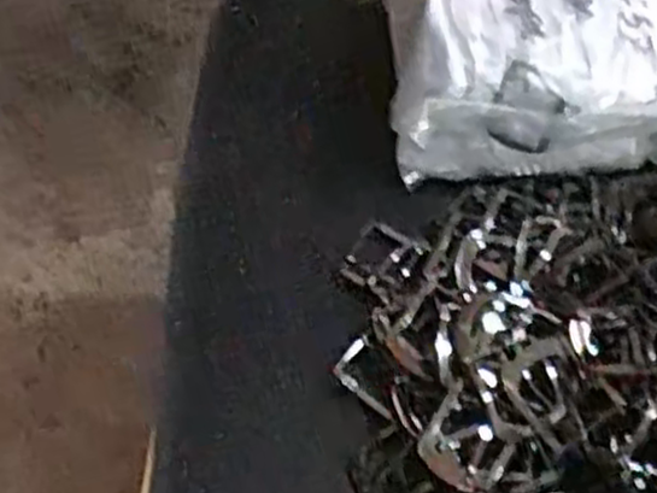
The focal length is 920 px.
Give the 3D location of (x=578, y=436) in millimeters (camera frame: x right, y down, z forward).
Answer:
(129, 98, 459)

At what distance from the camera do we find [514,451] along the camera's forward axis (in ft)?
1.528

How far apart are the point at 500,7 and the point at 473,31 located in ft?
0.098

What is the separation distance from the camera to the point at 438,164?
0.572 metres

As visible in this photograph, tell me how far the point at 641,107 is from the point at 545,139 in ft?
0.187

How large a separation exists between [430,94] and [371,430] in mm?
199

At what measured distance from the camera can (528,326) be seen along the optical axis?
49.1 cm

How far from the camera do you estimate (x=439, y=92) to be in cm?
54.1

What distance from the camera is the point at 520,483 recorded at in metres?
0.460

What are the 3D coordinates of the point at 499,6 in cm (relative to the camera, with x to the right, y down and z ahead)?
(10.3, -14.2, 55.4)

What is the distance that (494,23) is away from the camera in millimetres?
545

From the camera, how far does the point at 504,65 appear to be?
0.538 metres

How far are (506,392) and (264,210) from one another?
0.204 m

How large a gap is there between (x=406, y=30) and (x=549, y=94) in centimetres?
10.4

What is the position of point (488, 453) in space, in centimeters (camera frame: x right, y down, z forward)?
(8.5, 10.8, 47.0)

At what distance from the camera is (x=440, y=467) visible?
1.546 ft

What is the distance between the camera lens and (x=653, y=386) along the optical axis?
0.460m
